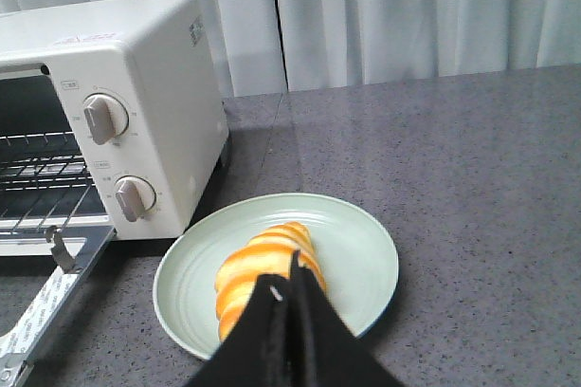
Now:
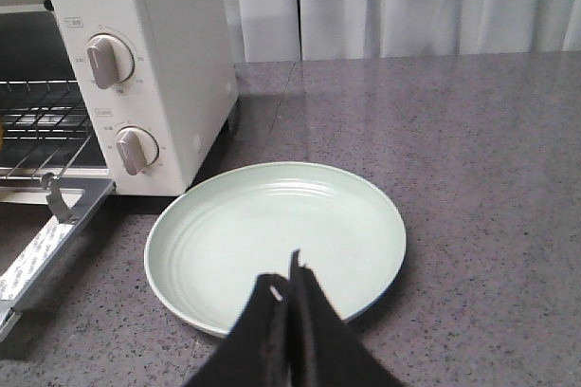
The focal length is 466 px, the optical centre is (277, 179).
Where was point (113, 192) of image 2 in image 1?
[114, 238]
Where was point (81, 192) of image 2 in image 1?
[83, 240]
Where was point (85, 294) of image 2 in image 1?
[93, 341]
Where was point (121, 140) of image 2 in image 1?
[120, 190]
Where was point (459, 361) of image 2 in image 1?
[453, 383]
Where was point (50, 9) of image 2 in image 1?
[46, 73]
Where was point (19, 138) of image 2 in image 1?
[24, 188]
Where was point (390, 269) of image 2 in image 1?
[384, 295]
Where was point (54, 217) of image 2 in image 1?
[59, 268]
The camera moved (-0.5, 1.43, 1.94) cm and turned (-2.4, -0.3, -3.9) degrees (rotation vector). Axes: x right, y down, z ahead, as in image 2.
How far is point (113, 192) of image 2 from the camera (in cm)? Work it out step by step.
In image 1: (114, 238)
Lens distortion: small
With the camera's turn undone = (114, 238) rotated by (2.4, 0.3, 3.9) degrees = (114, 207)
Parallax in y = 207 − 192 = 15 px
Pixels from centre = 207 − 179 = 28 px
Depth = (focal length × move down − pixels from centre × move ahead) / parallax = (466 × 1.43 − 28 × 1.94) / 15 = (666.38 − 54.32) / 15 = 612.06 / 15 = 40.8 cm
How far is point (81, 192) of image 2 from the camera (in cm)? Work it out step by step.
In image 1: (83, 240)
Lens distortion: small
With the camera's turn undone = (83, 240) rotated by (2.4, 0.3, 3.9) degrees = (84, 207)
Parallax in y = 207 − 192 = 15 px
Pixels from centre = 207 − 179 = 28 px
Depth = (focal length × move down − pixels from centre × move ahead) / parallax = (466 × 1.43 − 28 × 1.94) / 15 = (666.38 − 54.32) / 15 = 612.06 / 15 = 40.8 cm
